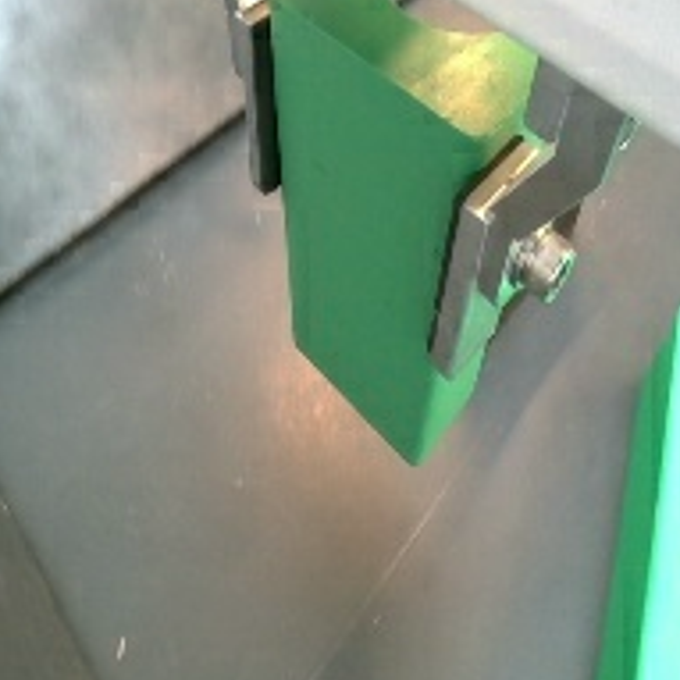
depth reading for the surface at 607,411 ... 29.6 centimetres
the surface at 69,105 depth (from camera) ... 35.1 centimetres
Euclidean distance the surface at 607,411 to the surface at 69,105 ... 34.8 centimetres
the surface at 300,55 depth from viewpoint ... 14.0 centimetres
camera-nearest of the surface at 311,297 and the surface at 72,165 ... the surface at 311,297
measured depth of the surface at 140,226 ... 36.6 centimetres
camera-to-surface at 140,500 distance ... 27.0 centimetres
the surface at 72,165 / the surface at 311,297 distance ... 23.5 centimetres
